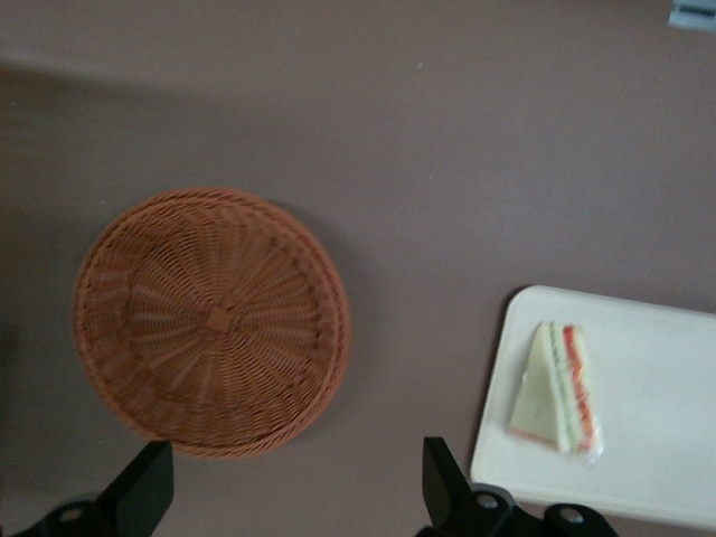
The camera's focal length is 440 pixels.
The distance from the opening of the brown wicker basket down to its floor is 4.6 cm.
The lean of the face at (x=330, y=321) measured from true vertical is 31 degrees.
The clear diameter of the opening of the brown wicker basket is 27.2 cm.
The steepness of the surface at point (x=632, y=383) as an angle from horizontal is 0 degrees.
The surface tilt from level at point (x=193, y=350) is 1 degree.
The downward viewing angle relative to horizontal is 83 degrees.
